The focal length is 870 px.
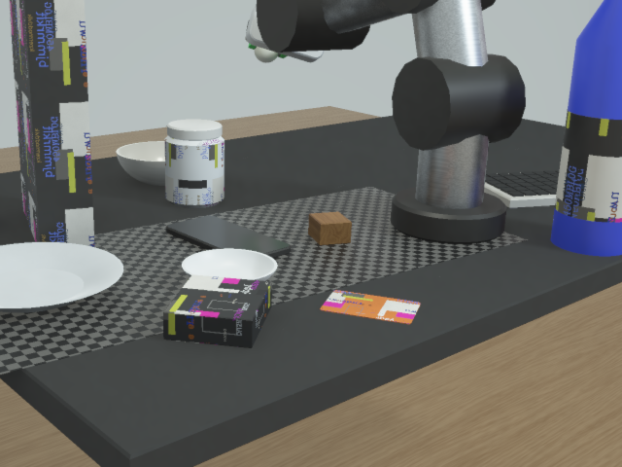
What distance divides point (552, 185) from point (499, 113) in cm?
26.6

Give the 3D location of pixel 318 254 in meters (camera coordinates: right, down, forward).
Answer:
(0.008, 0.023, 0.962)

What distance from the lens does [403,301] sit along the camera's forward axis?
0.842m

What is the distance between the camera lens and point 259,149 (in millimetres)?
1454

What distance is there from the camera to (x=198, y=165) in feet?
3.584

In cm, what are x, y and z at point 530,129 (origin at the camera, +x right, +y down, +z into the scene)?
(42.2, -20.0, 169.5)

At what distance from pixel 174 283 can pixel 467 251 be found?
1.114ft

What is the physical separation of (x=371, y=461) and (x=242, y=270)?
4.760ft

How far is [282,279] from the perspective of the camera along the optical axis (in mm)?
885

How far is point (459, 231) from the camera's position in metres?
1.004

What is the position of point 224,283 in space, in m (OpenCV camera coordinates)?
(-0.079, 0.046, 0.797)

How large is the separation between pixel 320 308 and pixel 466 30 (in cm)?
38.1

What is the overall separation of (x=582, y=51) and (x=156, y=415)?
617mm

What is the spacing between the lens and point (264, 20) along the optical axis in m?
1.130

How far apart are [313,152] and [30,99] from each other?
0.643 meters

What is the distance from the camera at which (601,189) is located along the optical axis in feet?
3.185

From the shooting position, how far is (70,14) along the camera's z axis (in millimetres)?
861

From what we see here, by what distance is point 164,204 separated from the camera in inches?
44.28
